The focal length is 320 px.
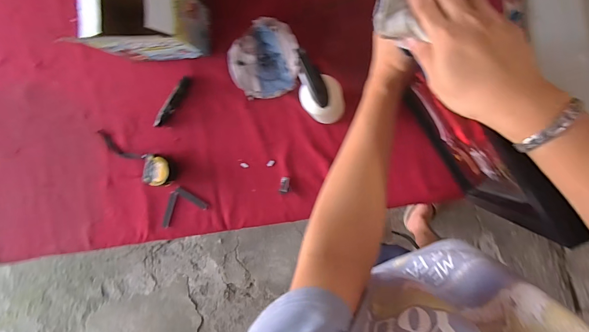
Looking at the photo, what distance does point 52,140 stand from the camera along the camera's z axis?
77.7 cm

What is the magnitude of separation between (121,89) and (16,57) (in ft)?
0.953

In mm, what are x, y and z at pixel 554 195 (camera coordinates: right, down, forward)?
(233, 26, 287)

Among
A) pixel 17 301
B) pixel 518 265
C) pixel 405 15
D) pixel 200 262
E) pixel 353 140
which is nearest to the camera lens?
pixel 405 15

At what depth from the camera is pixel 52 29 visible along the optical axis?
0.782 m

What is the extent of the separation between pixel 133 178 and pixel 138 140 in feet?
0.295

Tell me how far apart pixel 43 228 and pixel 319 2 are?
84.6 cm

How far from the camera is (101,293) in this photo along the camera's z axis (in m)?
1.613

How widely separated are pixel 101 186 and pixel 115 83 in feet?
0.816

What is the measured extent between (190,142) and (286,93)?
244 mm

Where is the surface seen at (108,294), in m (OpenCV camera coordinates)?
(-0.938, 0.649, 1.615)

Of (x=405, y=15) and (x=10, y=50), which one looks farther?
(x=10, y=50)

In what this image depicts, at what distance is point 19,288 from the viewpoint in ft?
5.691

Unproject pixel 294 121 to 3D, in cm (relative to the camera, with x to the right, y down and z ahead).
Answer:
(0.0, -9.6, 68.8)

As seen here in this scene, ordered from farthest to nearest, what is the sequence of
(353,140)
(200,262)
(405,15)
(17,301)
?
1. (17,301)
2. (200,262)
3. (353,140)
4. (405,15)

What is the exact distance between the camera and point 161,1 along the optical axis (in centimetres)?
54.8

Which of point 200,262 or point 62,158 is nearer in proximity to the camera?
point 62,158

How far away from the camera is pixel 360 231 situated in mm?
350

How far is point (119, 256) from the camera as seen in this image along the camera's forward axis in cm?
158.4

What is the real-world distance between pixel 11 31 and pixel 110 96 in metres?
0.292

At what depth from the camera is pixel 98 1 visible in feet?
1.945

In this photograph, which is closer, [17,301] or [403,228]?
[403,228]

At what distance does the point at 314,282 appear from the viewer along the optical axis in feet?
1.050
